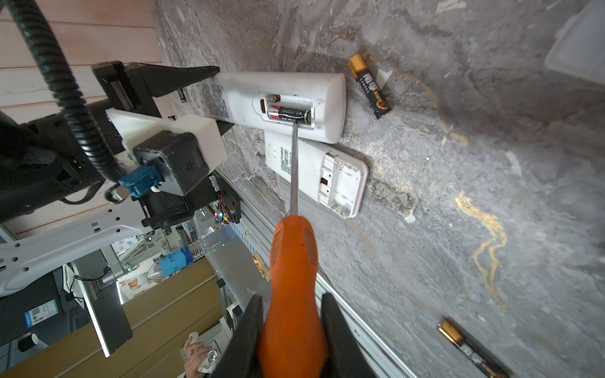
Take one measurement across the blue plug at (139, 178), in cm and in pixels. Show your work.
Real size: about 1.4 cm
Edges: (133, 170), (148, 190)
Apparent size = sqrt((148 - 133)^2 + (190 - 170)^2) = 25 px
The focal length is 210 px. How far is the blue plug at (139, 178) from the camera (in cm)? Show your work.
Depth = focal length * real size / apparent size = 210 * 1.4 / 25 = 11.8 cm
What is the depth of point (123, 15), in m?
0.479
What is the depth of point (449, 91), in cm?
11.7
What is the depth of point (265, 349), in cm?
6.5
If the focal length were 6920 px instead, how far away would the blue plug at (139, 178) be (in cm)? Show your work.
Depth = focal length * real size / apparent size = 6920 * 1.4 / 25 = 387.5 cm
